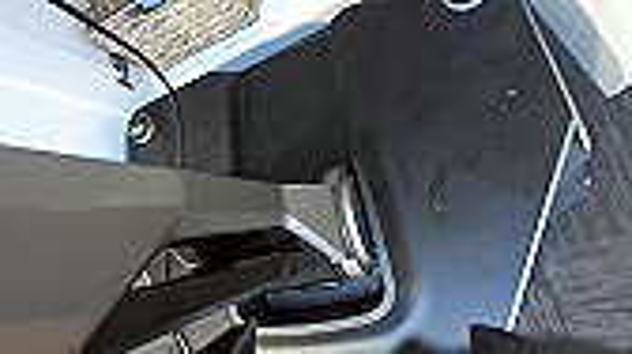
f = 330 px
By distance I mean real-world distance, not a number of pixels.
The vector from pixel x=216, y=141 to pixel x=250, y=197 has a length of 0.344 m.
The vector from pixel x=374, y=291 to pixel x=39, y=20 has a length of 0.759 m.
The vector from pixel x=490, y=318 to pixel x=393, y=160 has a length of 0.201 m.
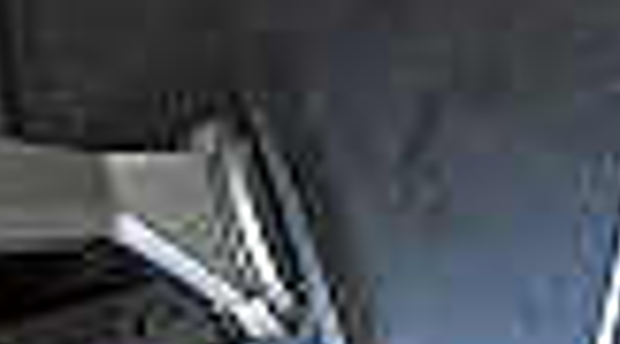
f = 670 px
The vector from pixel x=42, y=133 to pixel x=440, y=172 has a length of 0.293 m.
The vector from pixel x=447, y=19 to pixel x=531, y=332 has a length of 0.181 m.
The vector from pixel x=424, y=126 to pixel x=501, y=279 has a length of 0.093 m.
